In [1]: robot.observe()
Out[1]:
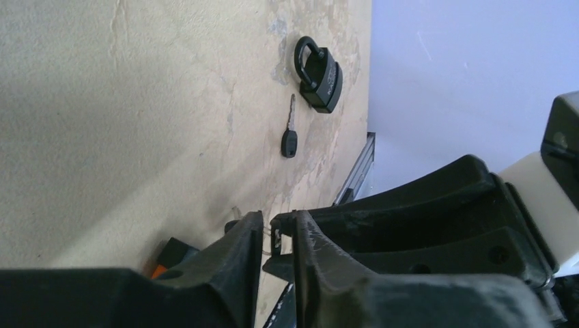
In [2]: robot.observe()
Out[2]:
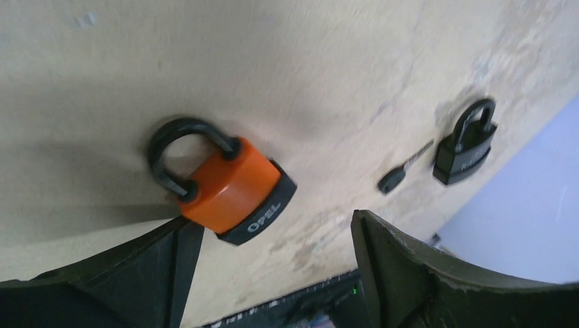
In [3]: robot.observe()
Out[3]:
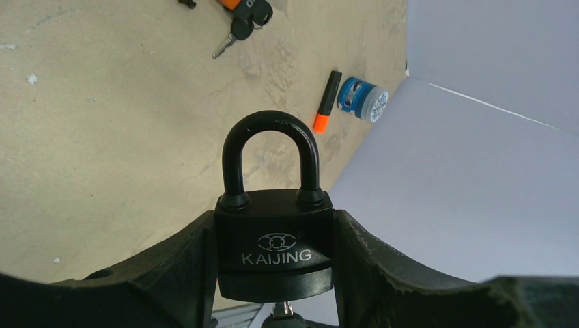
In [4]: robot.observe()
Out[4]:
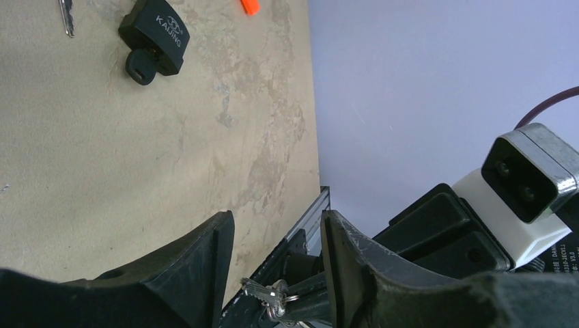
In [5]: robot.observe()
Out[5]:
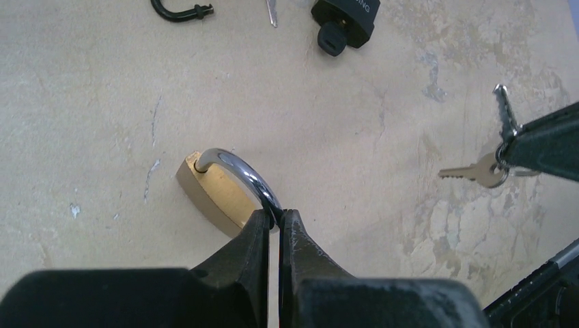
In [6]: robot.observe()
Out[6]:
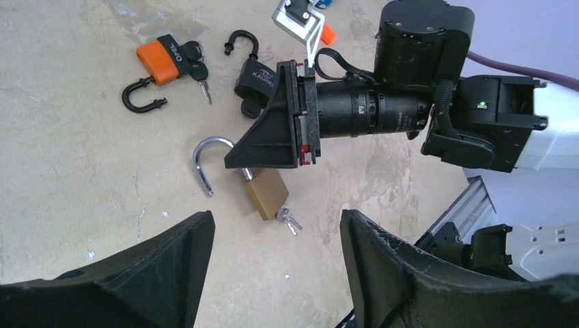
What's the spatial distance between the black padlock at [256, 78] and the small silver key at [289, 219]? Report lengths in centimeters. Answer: 18.6 centimetres
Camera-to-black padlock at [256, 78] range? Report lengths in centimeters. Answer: 37.6 centimetres
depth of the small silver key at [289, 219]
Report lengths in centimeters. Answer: 38.6 centimetres
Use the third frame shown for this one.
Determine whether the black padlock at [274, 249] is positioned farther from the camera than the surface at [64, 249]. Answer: no
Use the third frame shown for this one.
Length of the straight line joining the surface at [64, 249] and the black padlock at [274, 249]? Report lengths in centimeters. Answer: 24.6 centimetres
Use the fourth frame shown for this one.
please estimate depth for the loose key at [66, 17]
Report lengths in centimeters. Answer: 20.9 centimetres
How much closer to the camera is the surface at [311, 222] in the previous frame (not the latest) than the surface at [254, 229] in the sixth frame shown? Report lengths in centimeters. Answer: 11.0 centimetres
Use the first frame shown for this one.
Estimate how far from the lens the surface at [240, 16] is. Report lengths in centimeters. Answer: 20.3 centimetres
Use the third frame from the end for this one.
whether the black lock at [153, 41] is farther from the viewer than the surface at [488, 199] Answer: yes
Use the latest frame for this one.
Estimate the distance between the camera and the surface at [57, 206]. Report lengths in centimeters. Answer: 25.6 centimetres
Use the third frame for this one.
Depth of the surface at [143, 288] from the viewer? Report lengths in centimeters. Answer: 6.3 centimetres
